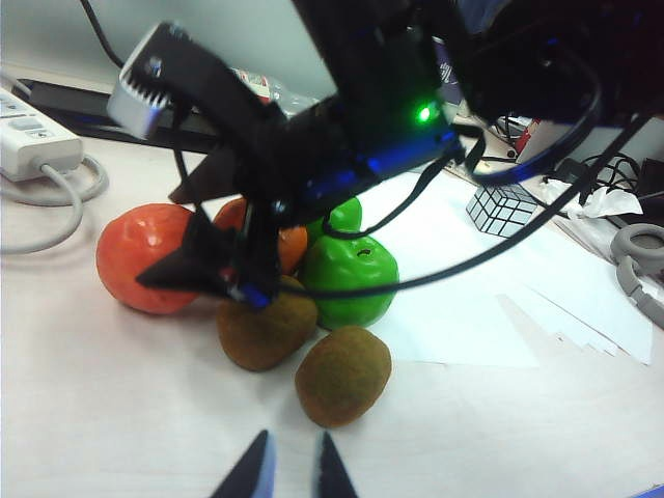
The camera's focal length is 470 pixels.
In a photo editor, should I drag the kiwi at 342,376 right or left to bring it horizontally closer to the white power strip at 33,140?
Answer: left
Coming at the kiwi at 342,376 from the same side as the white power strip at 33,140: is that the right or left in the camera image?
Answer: left
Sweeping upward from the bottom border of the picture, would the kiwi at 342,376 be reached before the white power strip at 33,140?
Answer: yes
